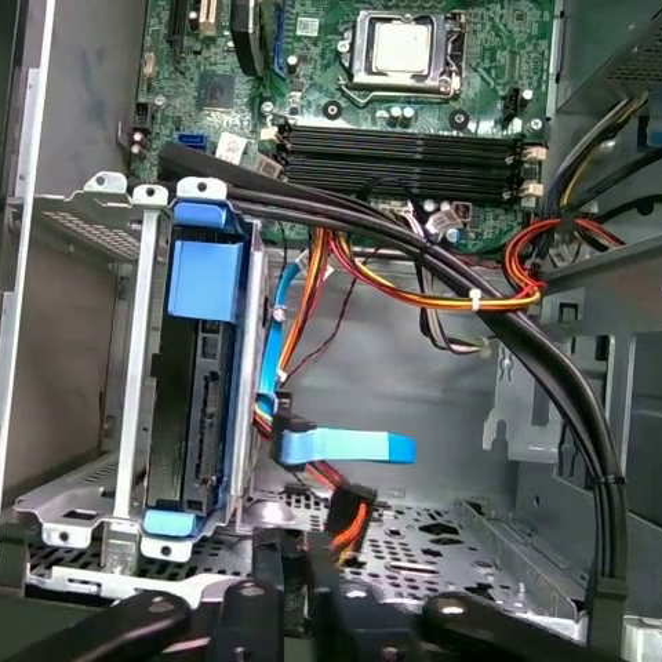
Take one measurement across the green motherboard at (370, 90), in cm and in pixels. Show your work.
Actual span: about 24.4 cm
Edges: (139, 90), (548, 90)
Span in the image = 548 - 139 = 409 px
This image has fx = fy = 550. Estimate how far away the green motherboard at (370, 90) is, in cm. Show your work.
Distance = focal length * actual span / span in the image = 550 * 24.4 / 409 = 32.8 cm
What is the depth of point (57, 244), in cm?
25.1
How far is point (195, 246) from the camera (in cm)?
18.6
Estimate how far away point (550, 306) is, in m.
0.29
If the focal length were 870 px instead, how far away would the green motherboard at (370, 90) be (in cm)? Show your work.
Distance = focal length * actual span / span in the image = 870 * 24.4 / 409 = 51.9 cm
